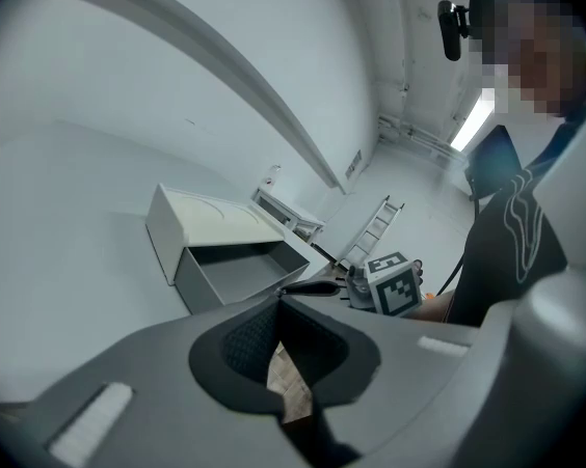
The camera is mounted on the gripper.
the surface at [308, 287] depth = 25 centimeters
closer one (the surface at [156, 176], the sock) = not in view
